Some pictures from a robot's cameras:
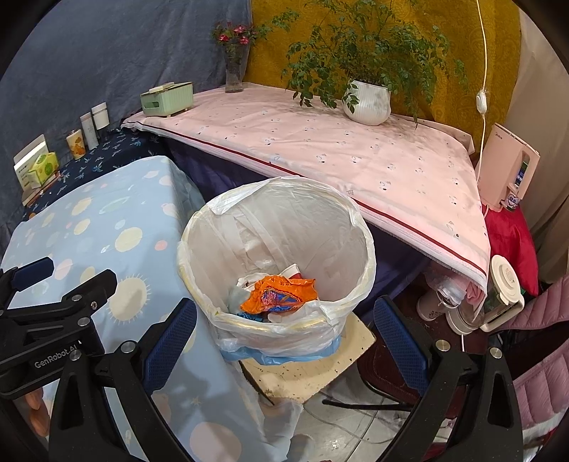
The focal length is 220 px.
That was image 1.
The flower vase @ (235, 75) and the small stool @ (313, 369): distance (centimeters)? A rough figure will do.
126 centimetres.
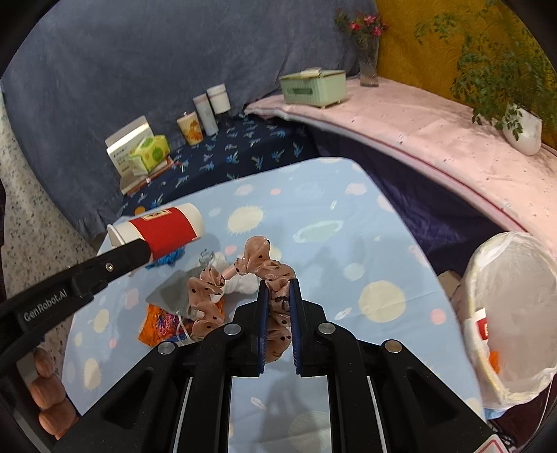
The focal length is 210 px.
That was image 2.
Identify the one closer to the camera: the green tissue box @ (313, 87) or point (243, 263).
Point (243, 263).
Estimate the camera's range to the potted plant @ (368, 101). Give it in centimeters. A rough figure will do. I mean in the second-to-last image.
52 centimetres.
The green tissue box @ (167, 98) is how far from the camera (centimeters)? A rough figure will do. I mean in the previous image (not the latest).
56 centimetres.
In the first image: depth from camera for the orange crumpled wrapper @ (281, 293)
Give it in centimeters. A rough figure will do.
37 centimetres.
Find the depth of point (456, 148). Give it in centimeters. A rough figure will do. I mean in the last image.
32 centimetres.
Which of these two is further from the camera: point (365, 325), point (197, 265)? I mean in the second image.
Point (197, 265).
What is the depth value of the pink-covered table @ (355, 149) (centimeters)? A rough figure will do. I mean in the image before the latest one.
43 centimetres.
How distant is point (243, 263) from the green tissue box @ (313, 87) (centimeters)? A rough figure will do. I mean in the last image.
61 centimetres.
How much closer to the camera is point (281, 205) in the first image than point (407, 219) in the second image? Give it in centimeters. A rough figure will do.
25 centimetres.
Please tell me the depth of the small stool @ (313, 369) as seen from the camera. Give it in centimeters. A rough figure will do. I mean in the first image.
37 centimetres.
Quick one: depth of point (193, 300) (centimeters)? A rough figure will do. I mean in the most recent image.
12 centimetres.
